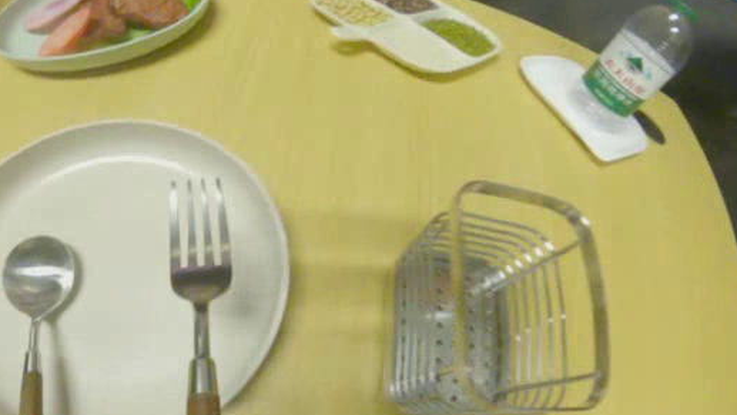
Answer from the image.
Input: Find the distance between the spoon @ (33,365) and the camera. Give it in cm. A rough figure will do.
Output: It's roughly 17cm from the lens.
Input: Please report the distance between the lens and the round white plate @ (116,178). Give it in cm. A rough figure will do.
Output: 27cm.
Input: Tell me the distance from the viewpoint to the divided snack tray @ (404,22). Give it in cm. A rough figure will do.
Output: Close to 44cm.
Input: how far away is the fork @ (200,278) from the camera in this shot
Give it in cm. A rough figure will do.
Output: The depth is 17cm.
